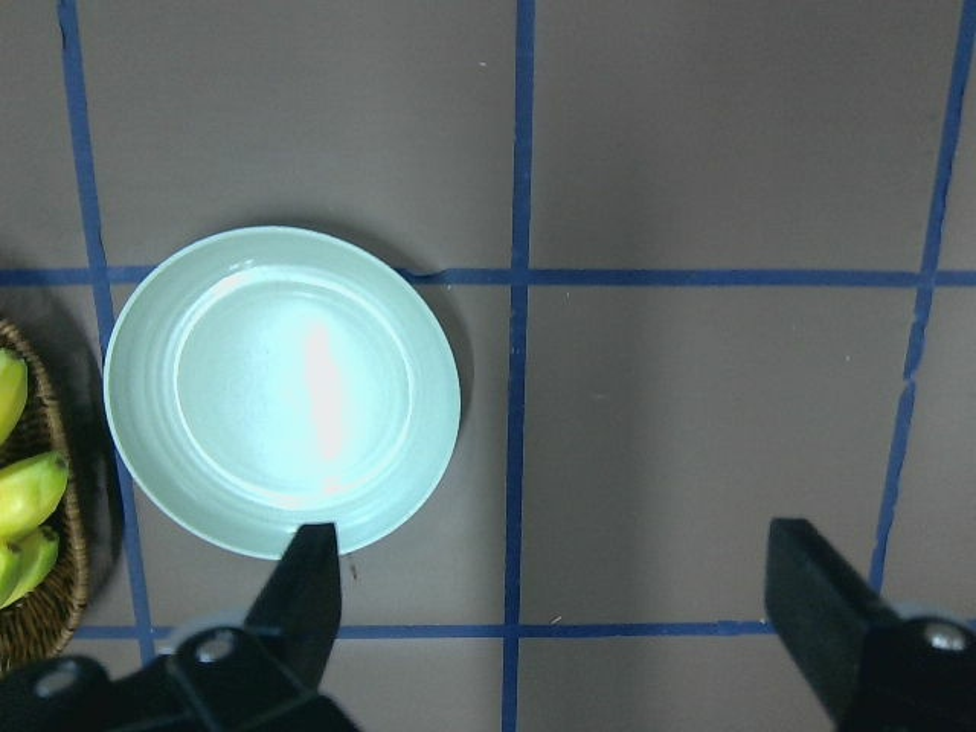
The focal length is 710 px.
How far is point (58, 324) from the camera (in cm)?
41.5
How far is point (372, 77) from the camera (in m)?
0.385
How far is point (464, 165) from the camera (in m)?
0.396
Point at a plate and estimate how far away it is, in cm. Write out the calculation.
Position in the image: (282, 392)
Edge pixels: (104, 392), (458, 392)
Size in pixels = 458 − 104 = 354 px
Physical size ≈ 19.9 cm
Distance from the camera = focal length × physical size ÷ size in pixels = 710 × 19.9 ÷ 354 = 39.9 cm
